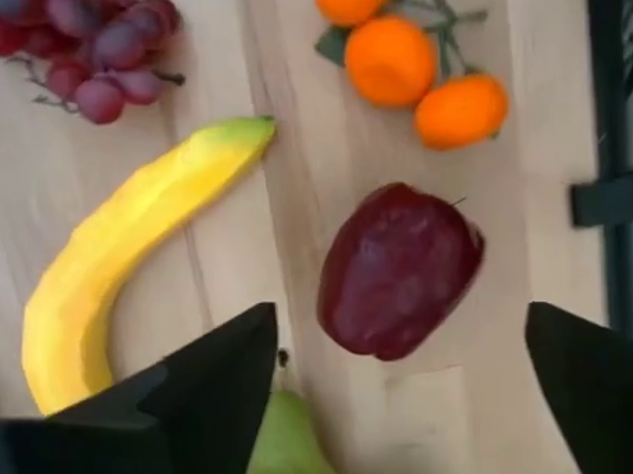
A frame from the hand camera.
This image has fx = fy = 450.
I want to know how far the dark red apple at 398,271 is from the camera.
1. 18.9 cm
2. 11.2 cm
1. 18.9 cm

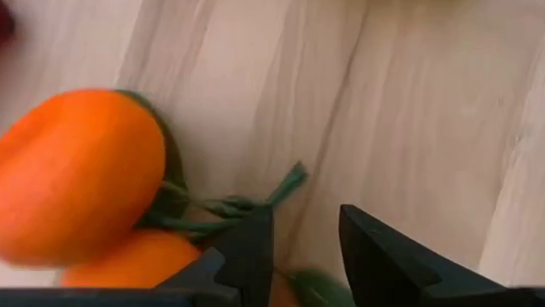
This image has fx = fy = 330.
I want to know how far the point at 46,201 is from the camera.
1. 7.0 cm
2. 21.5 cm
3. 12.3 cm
1. 7.0 cm

